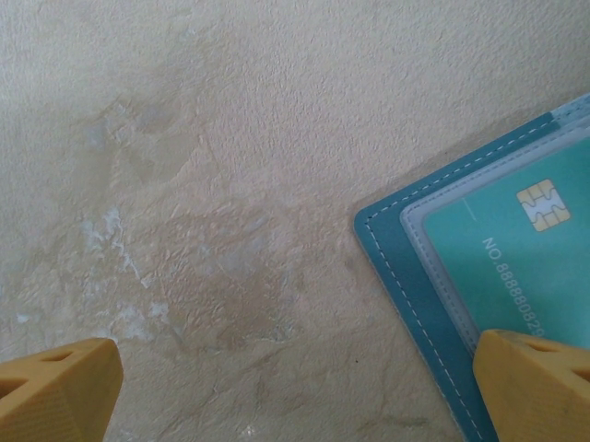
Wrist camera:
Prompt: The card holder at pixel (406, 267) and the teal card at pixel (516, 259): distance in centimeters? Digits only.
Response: 2.7

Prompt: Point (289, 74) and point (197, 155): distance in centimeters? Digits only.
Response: 3.7

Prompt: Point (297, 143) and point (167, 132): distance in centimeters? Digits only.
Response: 4.1

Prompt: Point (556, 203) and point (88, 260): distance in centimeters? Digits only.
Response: 13.5

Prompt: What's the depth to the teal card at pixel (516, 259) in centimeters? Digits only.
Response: 9.0

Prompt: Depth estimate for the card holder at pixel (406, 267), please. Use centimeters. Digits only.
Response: 9.8

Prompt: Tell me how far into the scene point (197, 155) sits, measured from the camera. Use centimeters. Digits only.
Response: 11.1

